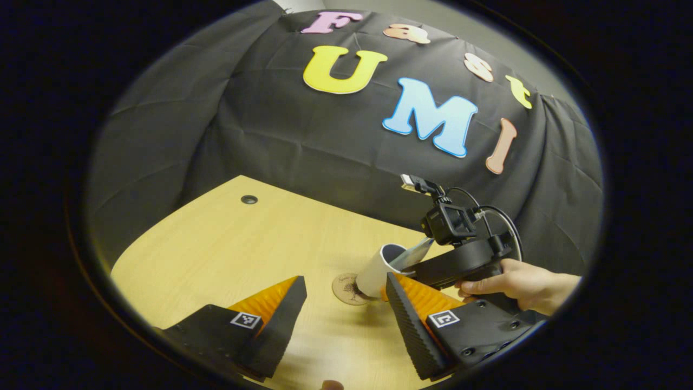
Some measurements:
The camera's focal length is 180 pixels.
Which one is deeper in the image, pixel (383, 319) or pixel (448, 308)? pixel (383, 319)
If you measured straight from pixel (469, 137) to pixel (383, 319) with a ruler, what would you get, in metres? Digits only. 0.917
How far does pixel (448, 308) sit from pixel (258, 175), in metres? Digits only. 0.938
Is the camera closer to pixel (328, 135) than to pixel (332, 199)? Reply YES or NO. YES
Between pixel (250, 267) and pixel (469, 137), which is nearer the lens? pixel (250, 267)
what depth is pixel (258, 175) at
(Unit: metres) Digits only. 0.816
